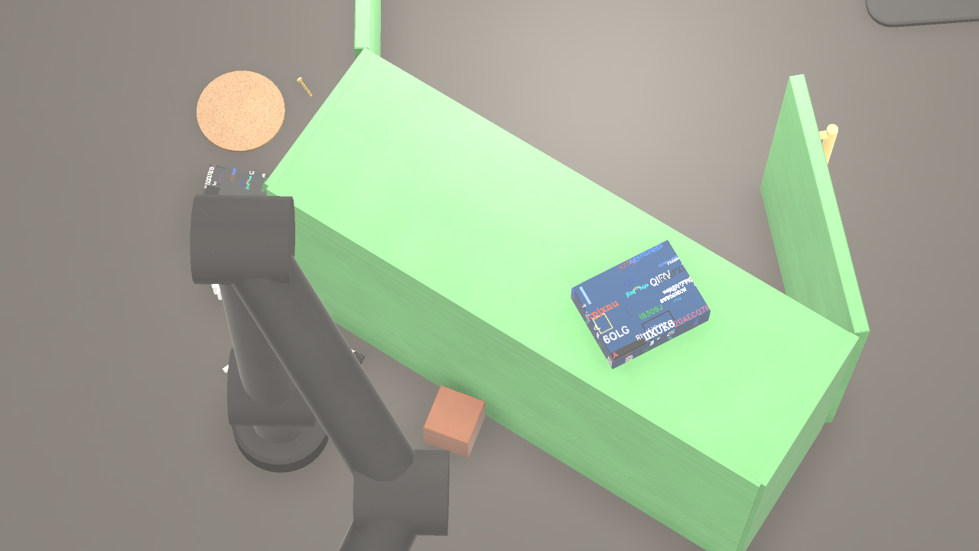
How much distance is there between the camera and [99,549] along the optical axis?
245.1 cm

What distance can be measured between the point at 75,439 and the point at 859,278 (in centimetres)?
79.8

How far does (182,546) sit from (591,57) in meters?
0.663

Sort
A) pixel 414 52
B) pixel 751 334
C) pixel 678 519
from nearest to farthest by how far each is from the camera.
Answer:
pixel 751 334, pixel 678 519, pixel 414 52

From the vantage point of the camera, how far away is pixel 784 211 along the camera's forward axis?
97.71 inches

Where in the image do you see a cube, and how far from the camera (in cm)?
[454, 421], 245.0 cm

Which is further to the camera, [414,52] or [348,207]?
[414,52]

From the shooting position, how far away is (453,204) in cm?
229.7

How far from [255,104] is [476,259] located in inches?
17.44

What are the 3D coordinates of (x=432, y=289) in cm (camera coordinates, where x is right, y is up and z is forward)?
(-5.1, -1.3, 226.7)

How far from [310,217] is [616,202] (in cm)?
27.7

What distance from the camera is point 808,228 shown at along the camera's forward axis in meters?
2.380

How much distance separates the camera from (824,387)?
2234 mm

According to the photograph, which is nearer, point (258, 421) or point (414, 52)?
point (258, 421)

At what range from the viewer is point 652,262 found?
2.249 meters

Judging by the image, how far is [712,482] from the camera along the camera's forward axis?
89.19 inches

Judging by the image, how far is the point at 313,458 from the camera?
8.115ft

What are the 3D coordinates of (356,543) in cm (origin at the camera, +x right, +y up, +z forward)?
(-11.2, -22.5, 213.1)
